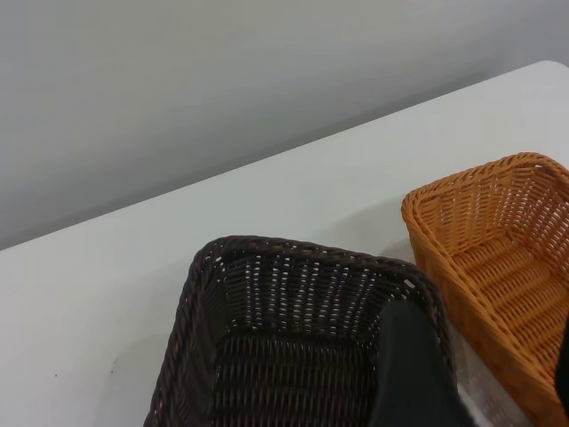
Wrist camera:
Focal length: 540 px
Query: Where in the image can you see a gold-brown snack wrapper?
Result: not in frame
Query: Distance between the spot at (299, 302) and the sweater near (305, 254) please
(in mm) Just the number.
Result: not in view
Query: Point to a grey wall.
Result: (222, 88)
